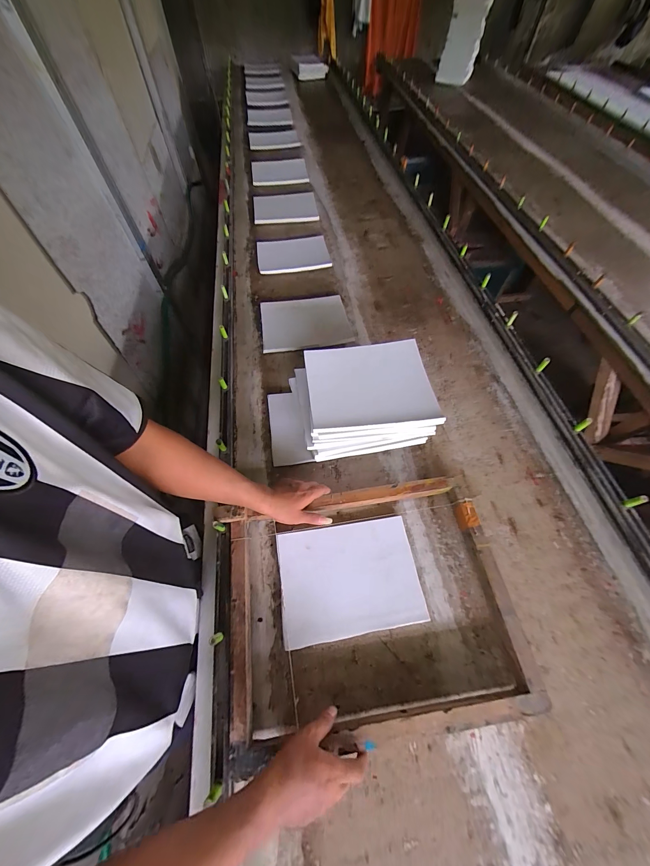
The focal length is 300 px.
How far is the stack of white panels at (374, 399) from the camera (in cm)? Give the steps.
Opposite edges: (309, 433), (445, 418)
True span ≈ 33.4 cm
Apparent span = √((445 − 309)² + (433 − 418)²) = 137 px
Depth = focal length × true span ÷ apparent span = 300 × 33.4 ÷ 137 = 73.1 cm
